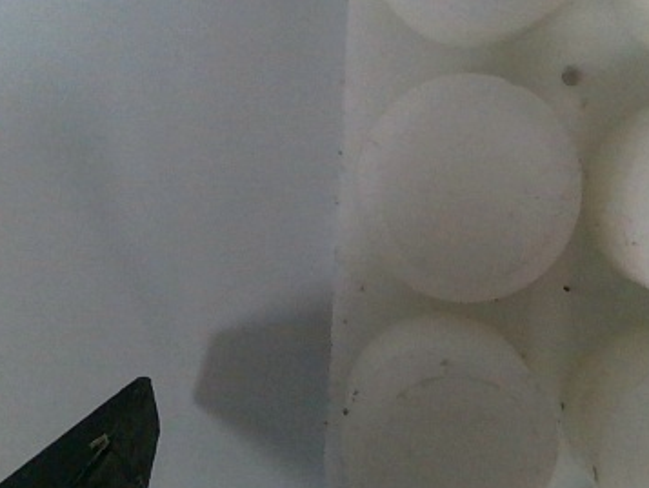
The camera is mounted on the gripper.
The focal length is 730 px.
Input: Guess how far point (369, 414) is from the lens.
Output: 8.3 cm
Input: Guess how far point (0, 328) is from the lens.
Output: 11.2 cm
Input: Guess how far point (611, 37) is from the lens.
Output: 9.0 cm
